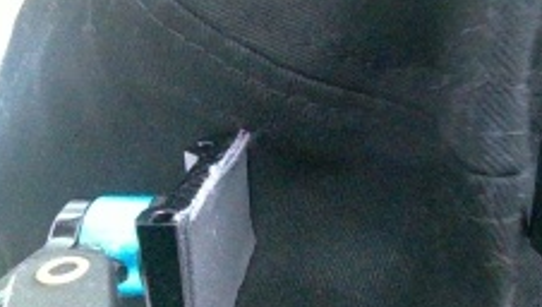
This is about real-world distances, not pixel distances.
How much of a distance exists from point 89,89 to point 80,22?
14 mm

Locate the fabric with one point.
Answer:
[387, 214]

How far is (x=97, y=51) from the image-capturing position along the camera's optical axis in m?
0.112

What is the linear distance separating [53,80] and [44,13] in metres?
0.017

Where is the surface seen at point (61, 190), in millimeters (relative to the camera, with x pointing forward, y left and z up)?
(122, 46, -8)

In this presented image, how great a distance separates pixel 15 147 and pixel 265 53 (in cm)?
7.1

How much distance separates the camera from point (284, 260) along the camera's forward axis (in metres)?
0.100

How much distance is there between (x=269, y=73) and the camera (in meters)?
0.095

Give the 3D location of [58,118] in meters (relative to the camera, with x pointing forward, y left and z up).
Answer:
(0.123, 0.047, 0.008)

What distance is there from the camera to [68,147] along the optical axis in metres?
0.124

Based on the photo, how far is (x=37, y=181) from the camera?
0.418 ft

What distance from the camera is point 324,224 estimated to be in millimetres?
106

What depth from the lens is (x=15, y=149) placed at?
13.2 centimetres

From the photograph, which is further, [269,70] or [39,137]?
[39,137]

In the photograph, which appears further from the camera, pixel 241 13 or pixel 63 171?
pixel 63 171

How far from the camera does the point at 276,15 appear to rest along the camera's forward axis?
0.309 feet

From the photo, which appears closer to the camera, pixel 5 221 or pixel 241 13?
pixel 241 13
